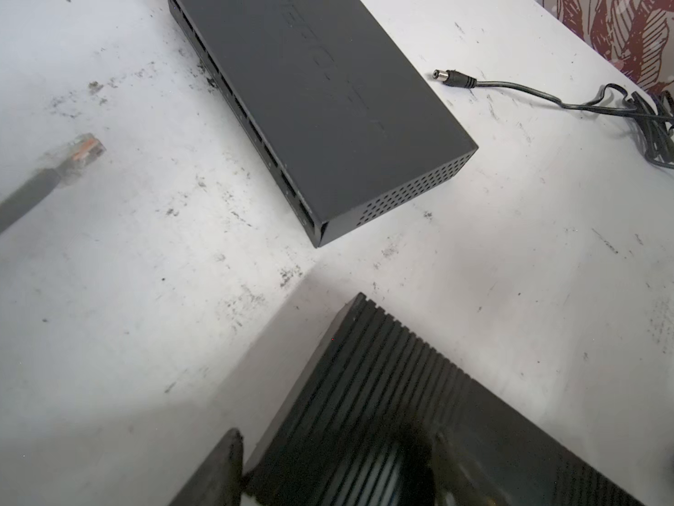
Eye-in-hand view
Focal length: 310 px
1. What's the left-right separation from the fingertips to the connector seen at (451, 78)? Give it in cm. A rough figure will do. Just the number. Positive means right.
8
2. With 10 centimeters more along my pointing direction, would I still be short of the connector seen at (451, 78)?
Yes
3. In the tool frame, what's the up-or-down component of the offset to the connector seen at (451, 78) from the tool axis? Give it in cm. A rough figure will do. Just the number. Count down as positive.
-10
